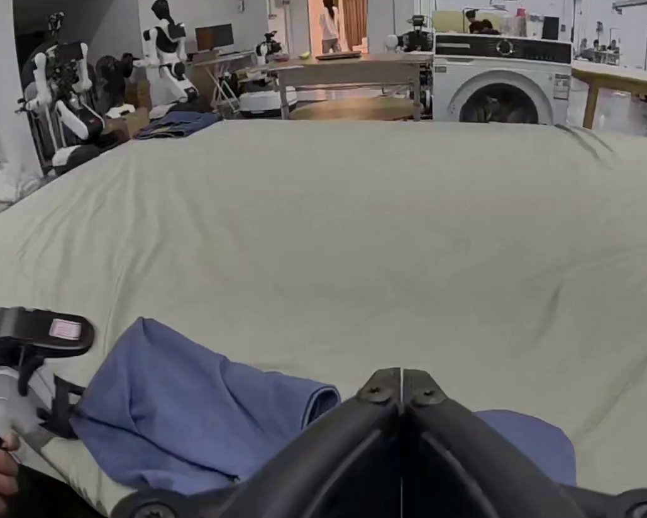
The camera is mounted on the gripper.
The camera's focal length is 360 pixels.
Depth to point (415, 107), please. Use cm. 171.1 centimetres
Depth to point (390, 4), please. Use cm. 507.4 centimetres
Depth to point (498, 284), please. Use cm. 36.9 centimetres
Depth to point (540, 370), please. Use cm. 26.8 centimetres
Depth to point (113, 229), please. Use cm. 60.9 centimetres
